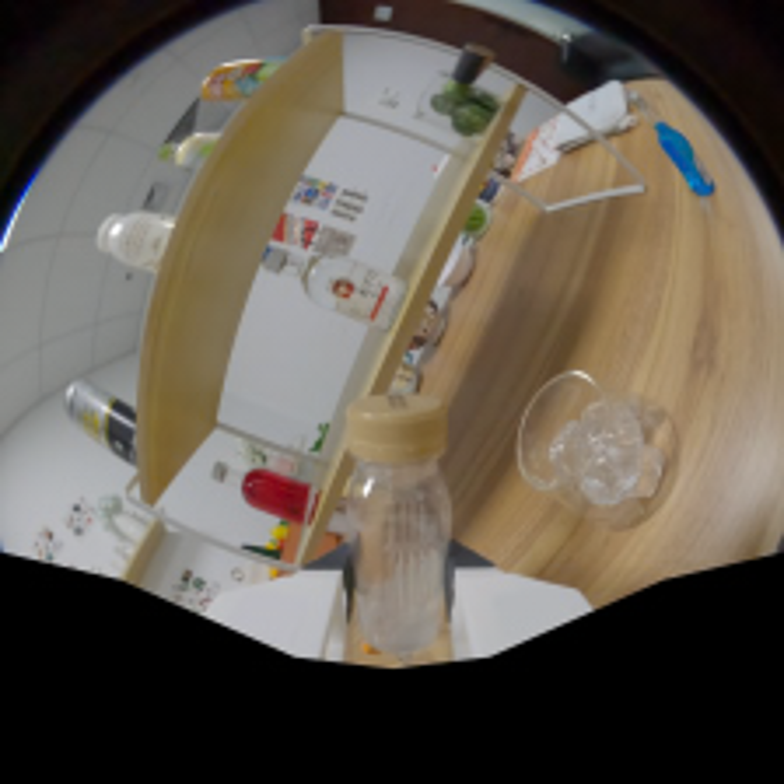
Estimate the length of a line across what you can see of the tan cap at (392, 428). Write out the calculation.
Actual span ≈ 3.0 cm
Edge pixels: (348, 428), (446, 428)
Span in pixels = 446 - 348 = 98 px
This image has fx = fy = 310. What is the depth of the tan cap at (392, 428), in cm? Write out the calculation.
Depth = focal length * actual span / span in pixels = 310 * 3.0 / 98 = 9.5 cm
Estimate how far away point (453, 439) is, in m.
0.41
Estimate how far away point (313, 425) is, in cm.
217.3
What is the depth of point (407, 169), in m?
1.65
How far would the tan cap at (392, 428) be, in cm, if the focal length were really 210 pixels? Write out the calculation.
Depth = focal length * actual span / span in pixels = 210 * 3.0 / 98 = 6.4 cm
